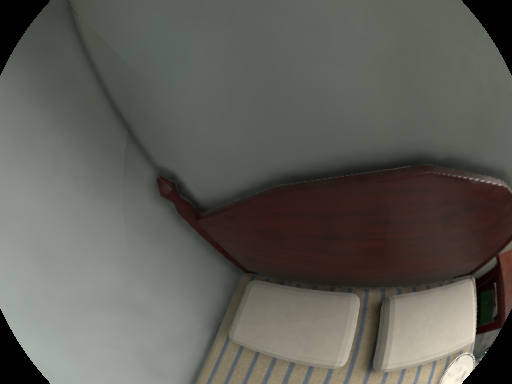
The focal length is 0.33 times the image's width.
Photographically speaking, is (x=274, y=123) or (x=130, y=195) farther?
(x=130, y=195)

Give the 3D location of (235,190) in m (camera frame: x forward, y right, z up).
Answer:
(0.460, -0.056, 0.004)

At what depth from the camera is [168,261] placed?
0.541 metres

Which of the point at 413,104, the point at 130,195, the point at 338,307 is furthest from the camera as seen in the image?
the point at 338,307

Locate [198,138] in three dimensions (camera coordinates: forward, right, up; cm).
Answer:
(36.1, -13.2, 12.3)

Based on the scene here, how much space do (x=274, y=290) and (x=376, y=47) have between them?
2.543 feet

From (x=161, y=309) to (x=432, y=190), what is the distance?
2.827 ft

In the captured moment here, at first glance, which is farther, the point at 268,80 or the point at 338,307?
the point at 338,307

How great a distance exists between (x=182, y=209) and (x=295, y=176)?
39.5cm

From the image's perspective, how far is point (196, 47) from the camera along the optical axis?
0.662ft

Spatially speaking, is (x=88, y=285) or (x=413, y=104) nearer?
(x=413, y=104)

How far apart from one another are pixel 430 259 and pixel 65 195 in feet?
3.596

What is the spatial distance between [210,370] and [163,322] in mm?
354

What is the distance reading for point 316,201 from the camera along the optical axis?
0.309m

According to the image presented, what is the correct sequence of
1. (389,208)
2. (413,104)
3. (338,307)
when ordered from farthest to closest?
(338,307) → (389,208) → (413,104)

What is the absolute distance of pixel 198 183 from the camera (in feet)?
1.630

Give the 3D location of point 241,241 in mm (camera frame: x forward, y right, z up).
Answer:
(576, -51, -174)

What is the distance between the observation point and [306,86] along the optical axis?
213 millimetres

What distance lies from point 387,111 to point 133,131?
636 millimetres

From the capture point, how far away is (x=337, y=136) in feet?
0.836

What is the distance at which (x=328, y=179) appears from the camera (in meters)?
0.287

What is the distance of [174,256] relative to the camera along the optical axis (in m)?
0.568

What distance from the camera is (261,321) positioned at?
527 mm
